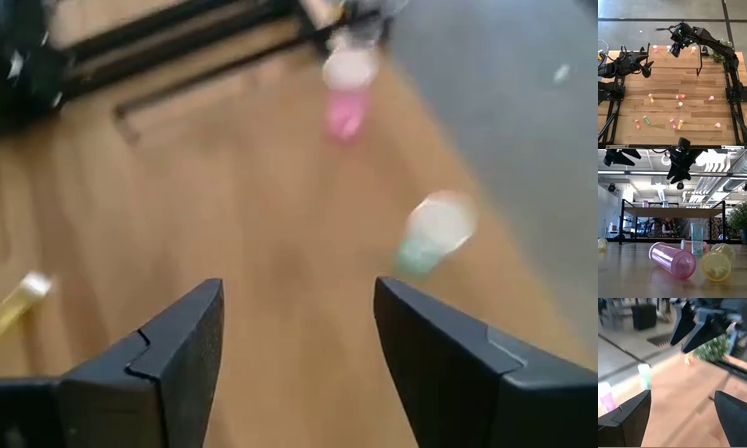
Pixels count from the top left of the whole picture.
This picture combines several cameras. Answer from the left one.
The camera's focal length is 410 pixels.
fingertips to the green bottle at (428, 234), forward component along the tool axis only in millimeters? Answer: 77
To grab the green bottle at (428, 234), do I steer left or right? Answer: right
